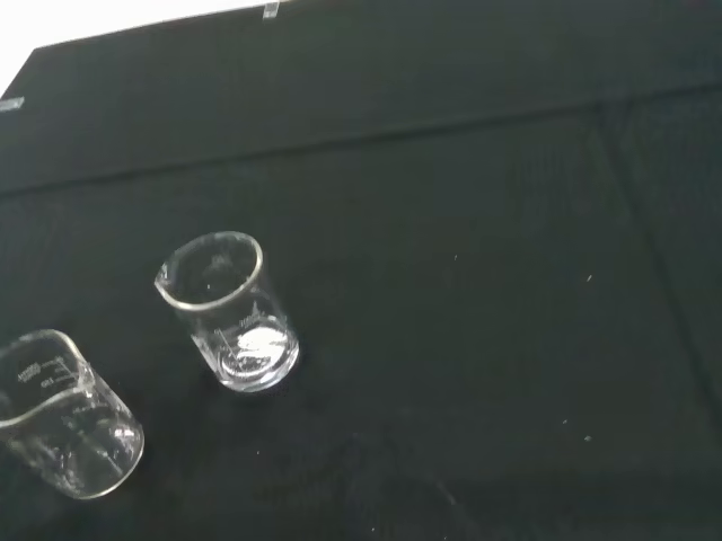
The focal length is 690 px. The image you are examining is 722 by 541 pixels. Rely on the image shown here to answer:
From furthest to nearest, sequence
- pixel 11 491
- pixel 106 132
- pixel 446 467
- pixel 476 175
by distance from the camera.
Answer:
pixel 106 132 > pixel 476 175 > pixel 11 491 > pixel 446 467

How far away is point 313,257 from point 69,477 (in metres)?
0.239

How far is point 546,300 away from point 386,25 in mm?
461

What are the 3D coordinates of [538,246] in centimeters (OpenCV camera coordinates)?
(13.2, -1.9, 52.4)

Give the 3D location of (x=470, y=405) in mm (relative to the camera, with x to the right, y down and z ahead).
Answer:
(68, 86, 440)

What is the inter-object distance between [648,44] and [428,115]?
229 millimetres

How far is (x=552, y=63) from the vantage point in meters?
0.692

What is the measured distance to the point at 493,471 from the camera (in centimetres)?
40.6

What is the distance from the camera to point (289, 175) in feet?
2.124

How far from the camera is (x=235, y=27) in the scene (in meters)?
0.884

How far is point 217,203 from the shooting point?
2.090 ft

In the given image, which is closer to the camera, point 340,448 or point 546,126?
point 340,448

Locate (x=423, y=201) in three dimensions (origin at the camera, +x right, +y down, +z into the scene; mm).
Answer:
(50, -60, 585)

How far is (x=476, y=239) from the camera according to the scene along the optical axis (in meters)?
0.541

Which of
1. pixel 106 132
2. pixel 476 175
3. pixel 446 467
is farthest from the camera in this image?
pixel 106 132

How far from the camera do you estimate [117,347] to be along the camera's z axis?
1.758 ft

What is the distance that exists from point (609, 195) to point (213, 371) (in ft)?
1.090

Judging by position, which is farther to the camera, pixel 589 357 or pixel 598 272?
pixel 598 272

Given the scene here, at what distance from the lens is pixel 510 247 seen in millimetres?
529

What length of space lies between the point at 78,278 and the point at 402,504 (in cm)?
35.9

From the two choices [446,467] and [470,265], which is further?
[470,265]

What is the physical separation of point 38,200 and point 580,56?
559mm

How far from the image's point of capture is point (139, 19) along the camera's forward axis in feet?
3.147
